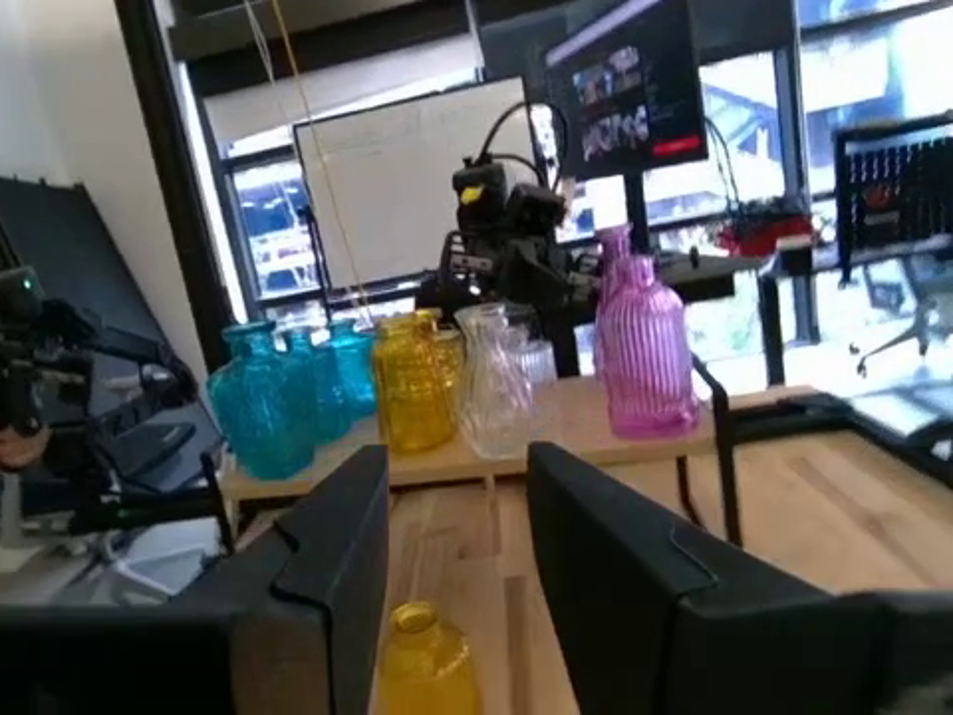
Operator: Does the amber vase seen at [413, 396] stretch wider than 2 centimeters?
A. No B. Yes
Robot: B.
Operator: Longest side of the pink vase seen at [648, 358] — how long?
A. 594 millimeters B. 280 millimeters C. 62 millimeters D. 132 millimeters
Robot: D.
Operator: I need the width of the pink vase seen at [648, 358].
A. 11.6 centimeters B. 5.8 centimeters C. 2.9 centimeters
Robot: B.
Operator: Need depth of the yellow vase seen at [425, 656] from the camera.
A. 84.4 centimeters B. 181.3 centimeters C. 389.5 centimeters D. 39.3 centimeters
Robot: D.
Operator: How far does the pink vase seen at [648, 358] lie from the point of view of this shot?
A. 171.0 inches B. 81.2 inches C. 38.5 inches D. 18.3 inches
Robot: D.
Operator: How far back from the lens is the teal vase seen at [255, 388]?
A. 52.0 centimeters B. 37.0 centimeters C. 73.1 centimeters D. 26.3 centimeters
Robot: A.
